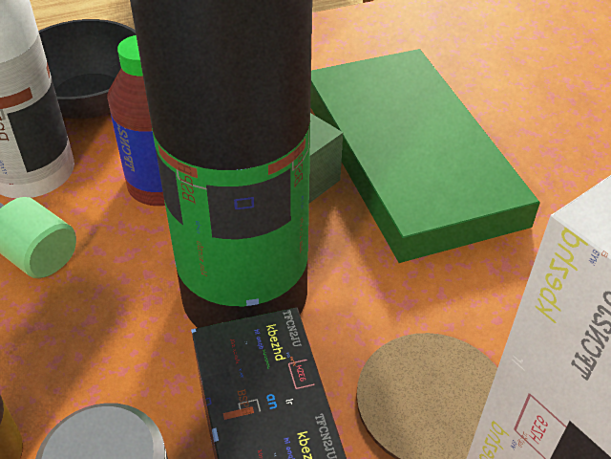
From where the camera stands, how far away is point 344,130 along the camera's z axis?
620 mm

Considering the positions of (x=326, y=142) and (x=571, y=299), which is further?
(x=326, y=142)

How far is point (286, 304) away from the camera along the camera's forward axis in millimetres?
504

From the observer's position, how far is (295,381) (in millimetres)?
406

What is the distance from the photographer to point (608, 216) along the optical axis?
0.277 meters

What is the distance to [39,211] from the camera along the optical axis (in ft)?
1.775

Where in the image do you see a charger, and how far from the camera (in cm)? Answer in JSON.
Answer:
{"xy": [34, 237], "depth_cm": 52.3}

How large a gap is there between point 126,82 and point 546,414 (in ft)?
1.154

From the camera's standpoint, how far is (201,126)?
0.381 m

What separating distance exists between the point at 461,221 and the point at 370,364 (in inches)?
5.03

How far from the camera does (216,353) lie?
417 millimetres

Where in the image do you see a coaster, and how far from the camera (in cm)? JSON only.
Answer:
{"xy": [424, 396], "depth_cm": 48.4}

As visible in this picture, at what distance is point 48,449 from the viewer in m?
0.317

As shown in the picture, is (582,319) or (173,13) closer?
(582,319)

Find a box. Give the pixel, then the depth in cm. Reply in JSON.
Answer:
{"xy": [419, 156], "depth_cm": 60.0}

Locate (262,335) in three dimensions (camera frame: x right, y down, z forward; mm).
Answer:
(-24, 58, 426)

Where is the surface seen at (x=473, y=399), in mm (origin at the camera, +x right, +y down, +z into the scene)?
(104, 105, 483)

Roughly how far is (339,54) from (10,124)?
32.1 cm

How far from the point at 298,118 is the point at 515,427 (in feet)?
0.609

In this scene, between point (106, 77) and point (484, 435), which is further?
point (106, 77)
